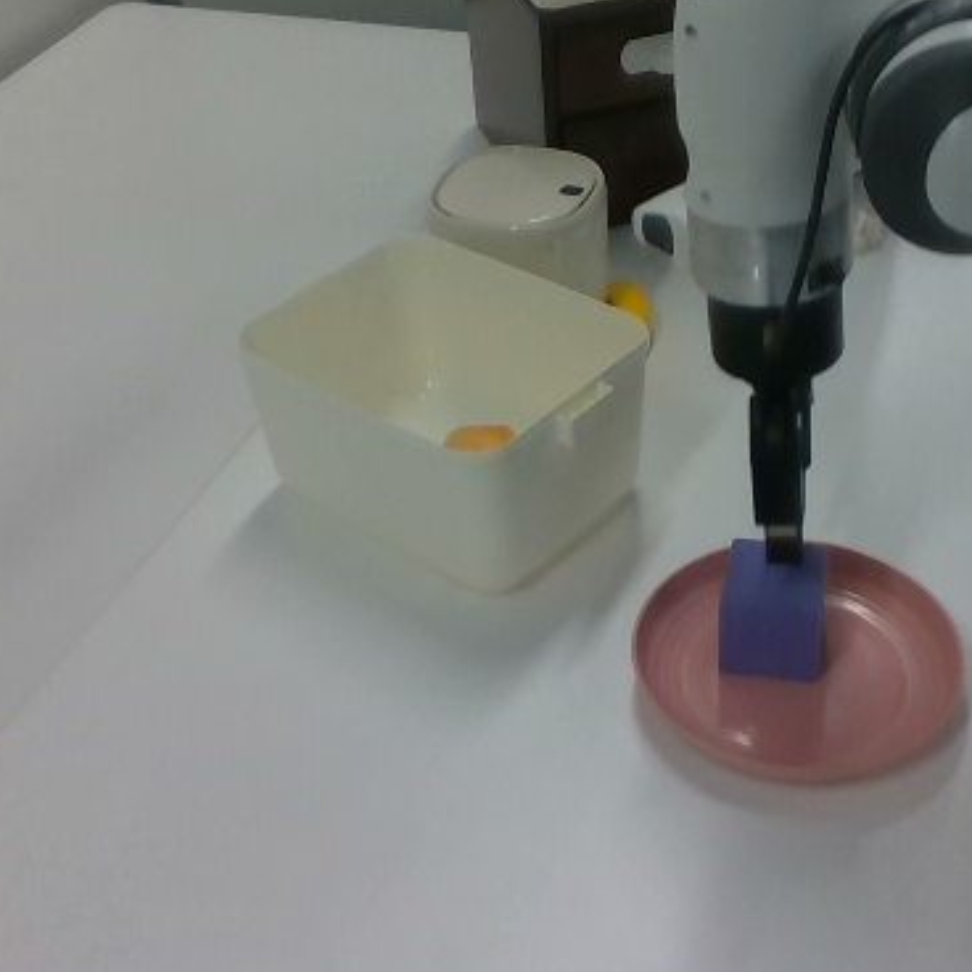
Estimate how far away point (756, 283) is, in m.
0.838
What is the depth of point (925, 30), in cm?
74.9
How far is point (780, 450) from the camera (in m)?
0.866
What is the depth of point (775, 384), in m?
0.879
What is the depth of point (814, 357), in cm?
87.4
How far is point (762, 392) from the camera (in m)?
0.884
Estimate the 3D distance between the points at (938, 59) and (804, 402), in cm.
24.3
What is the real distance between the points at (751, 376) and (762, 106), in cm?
16.3
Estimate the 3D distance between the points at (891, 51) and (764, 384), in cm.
20.3
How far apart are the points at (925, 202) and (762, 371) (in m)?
0.178
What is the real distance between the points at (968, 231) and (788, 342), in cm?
15.5
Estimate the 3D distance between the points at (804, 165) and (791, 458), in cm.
16.0
